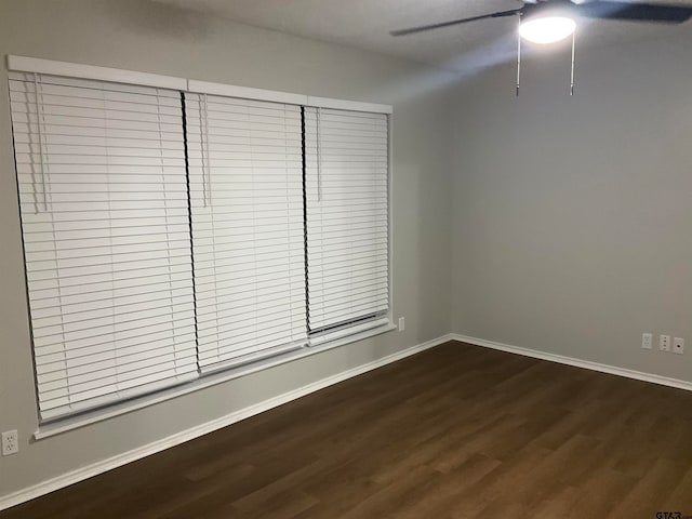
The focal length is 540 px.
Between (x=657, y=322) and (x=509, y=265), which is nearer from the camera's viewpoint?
(x=657, y=322)

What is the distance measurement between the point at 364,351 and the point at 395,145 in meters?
1.64

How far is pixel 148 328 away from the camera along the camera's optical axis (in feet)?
9.66

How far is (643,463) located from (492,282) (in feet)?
7.05

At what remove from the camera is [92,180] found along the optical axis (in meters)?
2.68

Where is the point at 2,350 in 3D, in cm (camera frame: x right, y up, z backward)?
(-156, -42, -248)

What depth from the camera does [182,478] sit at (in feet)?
9.04

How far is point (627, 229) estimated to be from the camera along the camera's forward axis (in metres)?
3.94

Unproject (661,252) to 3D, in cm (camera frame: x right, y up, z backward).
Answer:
(220, 5, -381)

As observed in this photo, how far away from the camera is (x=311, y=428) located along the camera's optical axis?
3.29m

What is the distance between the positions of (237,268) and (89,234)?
894mm

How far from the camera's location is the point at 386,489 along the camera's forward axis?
8.64 feet

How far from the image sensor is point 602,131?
13.1 ft

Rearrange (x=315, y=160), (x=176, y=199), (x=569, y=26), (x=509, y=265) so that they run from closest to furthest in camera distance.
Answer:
(x=569, y=26) < (x=176, y=199) < (x=315, y=160) < (x=509, y=265)

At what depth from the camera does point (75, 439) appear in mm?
2725

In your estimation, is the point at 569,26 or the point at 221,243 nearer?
the point at 569,26

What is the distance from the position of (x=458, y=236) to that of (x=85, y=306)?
3.27 meters

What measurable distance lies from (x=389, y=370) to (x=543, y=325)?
4.39 feet

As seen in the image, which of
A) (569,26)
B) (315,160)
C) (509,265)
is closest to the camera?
(569,26)

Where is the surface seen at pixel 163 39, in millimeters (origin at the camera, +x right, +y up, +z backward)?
(-965, 1166, -2887)

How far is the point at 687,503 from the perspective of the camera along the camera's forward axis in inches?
97.0

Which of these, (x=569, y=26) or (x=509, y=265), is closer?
(x=569, y=26)

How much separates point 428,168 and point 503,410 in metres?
2.10
